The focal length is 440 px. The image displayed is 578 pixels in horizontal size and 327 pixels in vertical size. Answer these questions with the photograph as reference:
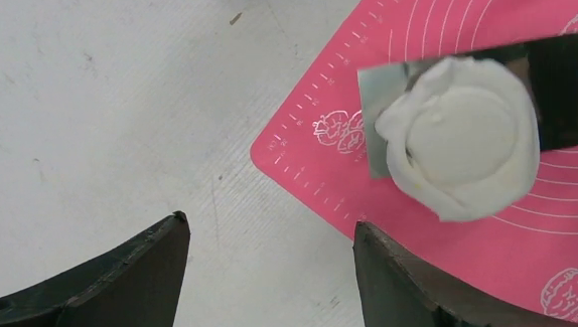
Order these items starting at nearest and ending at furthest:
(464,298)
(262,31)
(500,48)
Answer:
(464,298), (500,48), (262,31)

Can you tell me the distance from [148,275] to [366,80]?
240 mm

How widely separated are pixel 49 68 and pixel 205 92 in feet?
0.44

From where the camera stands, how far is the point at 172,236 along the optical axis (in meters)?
0.13

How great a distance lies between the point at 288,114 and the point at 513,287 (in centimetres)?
21.0

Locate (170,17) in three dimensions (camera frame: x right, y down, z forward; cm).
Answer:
(-9.3, -11.5, 34.5)

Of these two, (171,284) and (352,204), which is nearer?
(171,284)

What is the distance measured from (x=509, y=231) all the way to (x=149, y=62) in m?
0.30

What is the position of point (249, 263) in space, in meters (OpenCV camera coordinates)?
(-0.031, 0.078, 0.339)

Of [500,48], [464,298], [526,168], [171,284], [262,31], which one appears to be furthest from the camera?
[262,31]

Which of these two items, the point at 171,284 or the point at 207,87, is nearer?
the point at 171,284

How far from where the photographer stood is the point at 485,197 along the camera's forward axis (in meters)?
0.27

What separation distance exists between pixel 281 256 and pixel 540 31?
0.25 m

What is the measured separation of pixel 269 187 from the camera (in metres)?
0.34

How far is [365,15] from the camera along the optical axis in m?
0.33

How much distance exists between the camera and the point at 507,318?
0.224 ft

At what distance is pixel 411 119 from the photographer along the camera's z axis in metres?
0.27

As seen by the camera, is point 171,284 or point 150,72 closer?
point 171,284

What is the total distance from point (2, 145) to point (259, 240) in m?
0.23

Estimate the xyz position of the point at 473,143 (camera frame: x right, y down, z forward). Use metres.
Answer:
(0.111, -0.012, 0.263)

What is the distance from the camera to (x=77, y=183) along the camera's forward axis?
0.35 meters

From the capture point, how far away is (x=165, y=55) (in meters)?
0.34

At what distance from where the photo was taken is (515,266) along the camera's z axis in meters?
0.32
